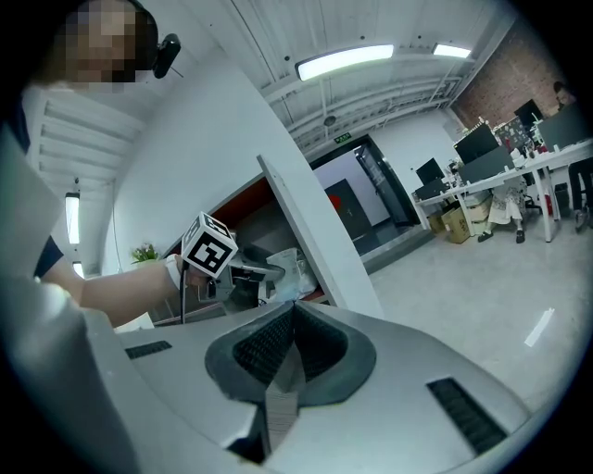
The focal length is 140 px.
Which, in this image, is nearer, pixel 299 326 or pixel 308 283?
pixel 299 326

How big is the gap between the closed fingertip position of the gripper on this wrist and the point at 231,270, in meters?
0.165

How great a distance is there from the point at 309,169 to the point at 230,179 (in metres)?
0.276

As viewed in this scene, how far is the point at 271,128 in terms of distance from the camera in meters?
0.409

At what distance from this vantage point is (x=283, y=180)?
399 millimetres

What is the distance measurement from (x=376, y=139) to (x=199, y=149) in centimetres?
369.2

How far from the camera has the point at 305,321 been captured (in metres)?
0.089

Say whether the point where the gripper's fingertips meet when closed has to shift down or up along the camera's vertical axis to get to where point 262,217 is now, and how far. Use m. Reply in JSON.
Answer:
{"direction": "up", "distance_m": 0.105}

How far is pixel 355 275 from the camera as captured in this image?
0.359 m

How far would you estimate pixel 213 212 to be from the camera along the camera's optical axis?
12.13 inches

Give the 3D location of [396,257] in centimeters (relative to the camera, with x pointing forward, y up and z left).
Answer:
(241.6, -47.3, -197.1)

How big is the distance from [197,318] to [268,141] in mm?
758

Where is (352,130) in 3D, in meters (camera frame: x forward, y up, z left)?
(2.464, 2.233, -1.190)

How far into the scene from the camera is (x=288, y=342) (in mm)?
94

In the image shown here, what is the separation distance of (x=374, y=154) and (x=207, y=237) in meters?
3.845

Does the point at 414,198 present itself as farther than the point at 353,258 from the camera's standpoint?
Yes

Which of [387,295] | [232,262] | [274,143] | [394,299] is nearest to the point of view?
[232,262]

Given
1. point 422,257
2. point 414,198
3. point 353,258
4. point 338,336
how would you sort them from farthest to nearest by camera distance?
point 414,198, point 422,257, point 353,258, point 338,336

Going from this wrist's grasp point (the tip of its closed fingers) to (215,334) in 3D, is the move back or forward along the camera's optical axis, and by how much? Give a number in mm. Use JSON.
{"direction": "back", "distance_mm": 50}

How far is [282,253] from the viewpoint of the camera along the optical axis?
0.296 metres

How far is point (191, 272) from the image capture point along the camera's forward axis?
8.16 inches

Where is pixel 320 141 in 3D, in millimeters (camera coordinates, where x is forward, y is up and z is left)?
(2602, 1961, -487)

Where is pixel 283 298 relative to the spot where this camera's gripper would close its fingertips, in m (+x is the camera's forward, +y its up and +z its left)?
(0.175, -0.085, 0.023)

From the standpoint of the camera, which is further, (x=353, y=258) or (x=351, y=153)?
(x=351, y=153)

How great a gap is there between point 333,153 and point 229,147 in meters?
3.278

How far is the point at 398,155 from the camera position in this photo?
8.369ft

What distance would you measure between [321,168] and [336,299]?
3763 millimetres
